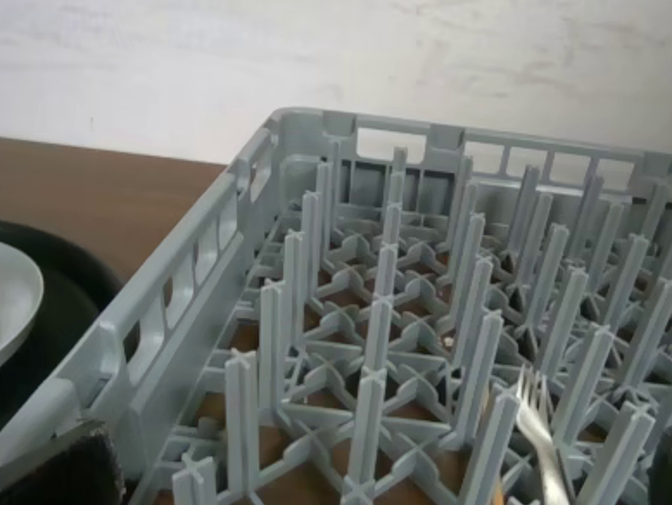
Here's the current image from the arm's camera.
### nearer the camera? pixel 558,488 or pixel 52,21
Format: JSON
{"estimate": "pixel 558,488"}

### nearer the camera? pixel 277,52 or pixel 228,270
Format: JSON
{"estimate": "pixel 228,270"}

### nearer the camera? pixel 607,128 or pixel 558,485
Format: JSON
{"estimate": "pixel 558,485"}

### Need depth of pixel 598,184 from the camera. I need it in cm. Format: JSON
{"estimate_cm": 46.3}

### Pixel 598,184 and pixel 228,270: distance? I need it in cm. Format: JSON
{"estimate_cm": 31.9}

